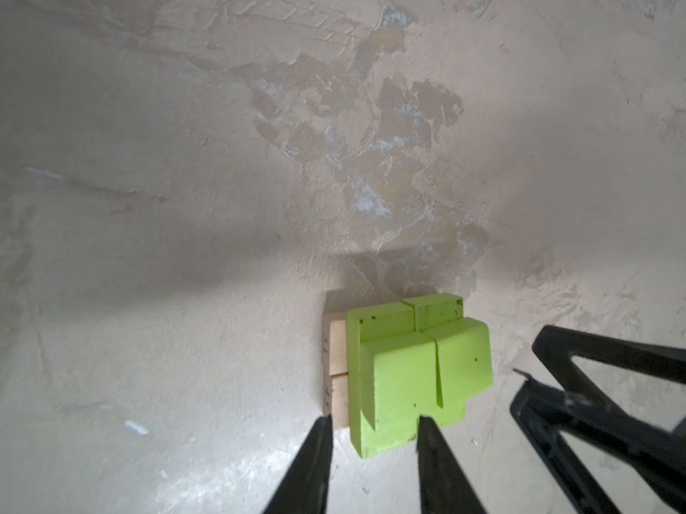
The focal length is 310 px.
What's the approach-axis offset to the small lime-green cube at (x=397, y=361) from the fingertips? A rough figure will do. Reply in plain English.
Along the tool axis, the small lime-green cube at (x=397, y=361) sits beyond the tool tip by 30mm.
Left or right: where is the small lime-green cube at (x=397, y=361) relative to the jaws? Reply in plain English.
Relative to the end effector, the small lime-green cube at (x=397, y=361) falls on the right.
